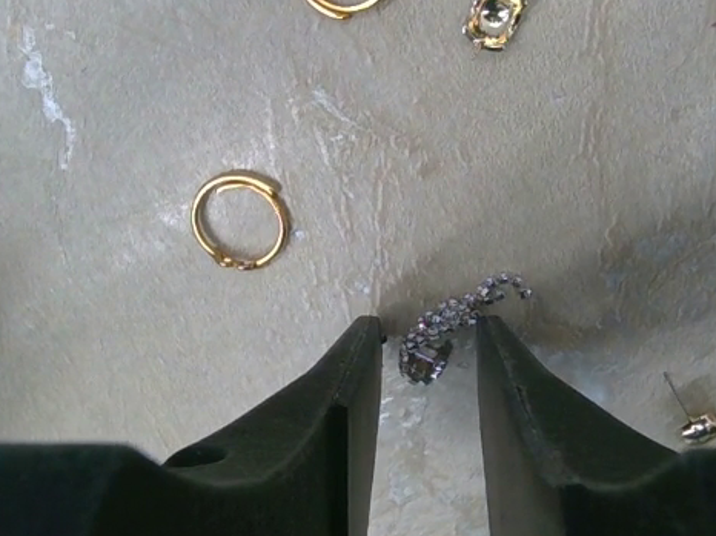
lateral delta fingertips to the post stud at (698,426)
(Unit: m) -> Close to 0.062 m to the right.
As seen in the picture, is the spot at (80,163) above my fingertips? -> Yes.
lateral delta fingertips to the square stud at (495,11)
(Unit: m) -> Close to 0.013 m to the right.
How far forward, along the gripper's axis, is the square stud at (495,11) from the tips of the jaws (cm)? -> Approximately 3.3 cm.
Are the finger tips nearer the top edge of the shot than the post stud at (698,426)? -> Yes.
